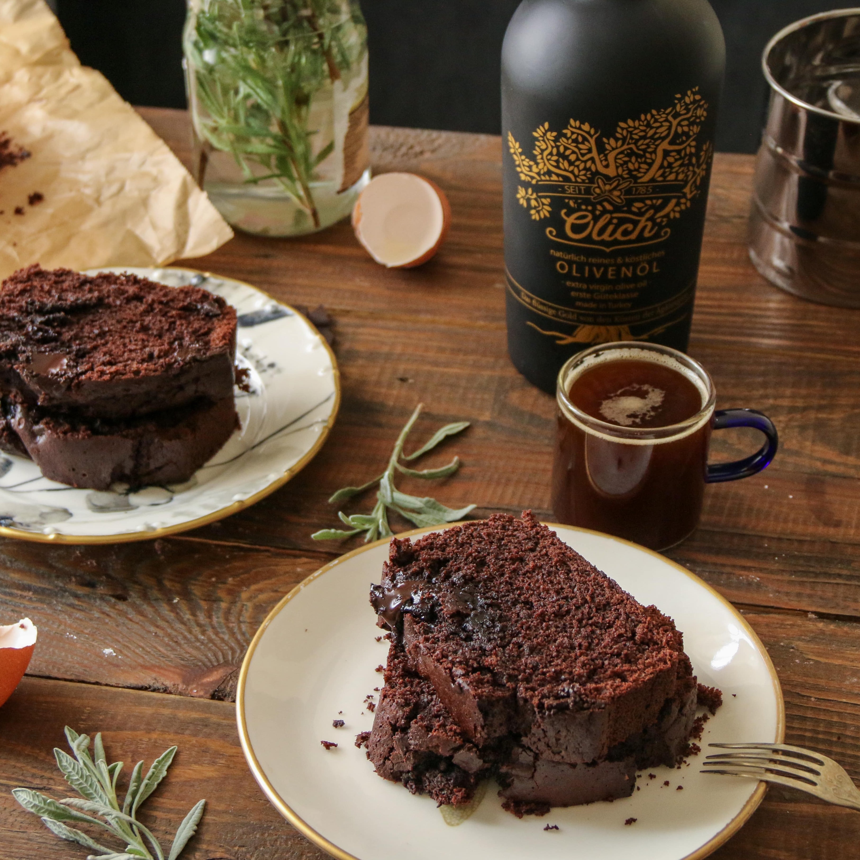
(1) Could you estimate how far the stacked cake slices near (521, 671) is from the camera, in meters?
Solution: 0.47
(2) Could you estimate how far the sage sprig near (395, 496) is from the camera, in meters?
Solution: 0.58
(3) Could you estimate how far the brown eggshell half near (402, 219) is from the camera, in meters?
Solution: 0.71
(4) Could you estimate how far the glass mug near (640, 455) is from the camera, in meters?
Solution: 0.53
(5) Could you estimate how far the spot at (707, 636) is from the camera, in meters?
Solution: 0.51
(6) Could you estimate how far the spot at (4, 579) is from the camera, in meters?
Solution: 0.56
